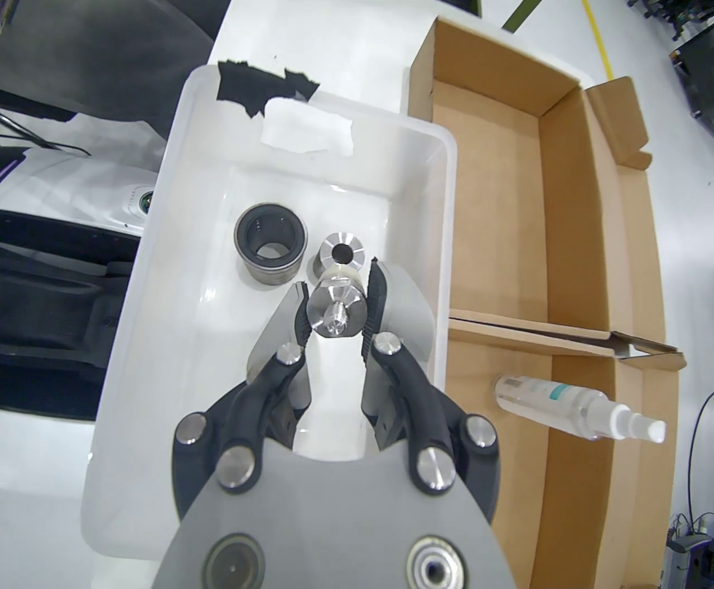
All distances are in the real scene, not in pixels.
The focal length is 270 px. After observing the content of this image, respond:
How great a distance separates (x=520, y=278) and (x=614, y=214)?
6.04 inches

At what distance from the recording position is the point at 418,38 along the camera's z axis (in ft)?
1.136

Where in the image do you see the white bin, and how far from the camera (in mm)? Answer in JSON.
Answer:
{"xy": [444, 184], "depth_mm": 202}

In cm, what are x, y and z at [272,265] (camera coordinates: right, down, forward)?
(-5.4, -1.3, 18.9)

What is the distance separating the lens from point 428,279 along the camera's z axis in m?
0.202

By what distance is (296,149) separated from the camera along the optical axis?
239 mm

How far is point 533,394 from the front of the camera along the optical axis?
0.777 ft

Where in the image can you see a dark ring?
(271, 241)

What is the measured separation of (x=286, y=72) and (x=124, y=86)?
0.347 metres

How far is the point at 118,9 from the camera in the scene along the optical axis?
0.954 ft

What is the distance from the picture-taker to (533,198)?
34.1cm

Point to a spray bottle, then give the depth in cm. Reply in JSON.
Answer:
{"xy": [575, 416], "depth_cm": 19.8}

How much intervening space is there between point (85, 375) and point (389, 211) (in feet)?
2.016

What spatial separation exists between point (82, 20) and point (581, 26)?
111.96 inches

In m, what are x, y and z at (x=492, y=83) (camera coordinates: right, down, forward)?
(0.188, -0.261, 0.329)

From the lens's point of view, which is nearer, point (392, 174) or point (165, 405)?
point (165, 405)

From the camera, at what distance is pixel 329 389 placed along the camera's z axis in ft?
0.826

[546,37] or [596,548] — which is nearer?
[596,548]

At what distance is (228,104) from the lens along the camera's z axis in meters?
0.195

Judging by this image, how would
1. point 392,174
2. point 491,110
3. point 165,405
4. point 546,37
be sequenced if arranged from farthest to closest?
point 546,37, point 491,110, point 392,174, point 165,405
